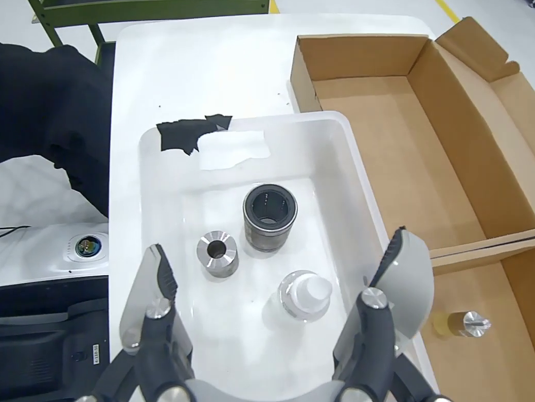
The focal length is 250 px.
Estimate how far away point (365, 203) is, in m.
0.215
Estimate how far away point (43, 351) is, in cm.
48.3
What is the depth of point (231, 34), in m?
0.410
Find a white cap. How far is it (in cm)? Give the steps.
Pixel: (310, 291)
Edges: (291, 284), (328, 302)
Span in pixels = sqrt((328 - 291)^2 + (302 - 284)^2) = 41 px
Actual span: about 2.5 cm
Depth = focal length * actual span / span in pixels = 250 * 2.5 / 41 = 15.2 cm
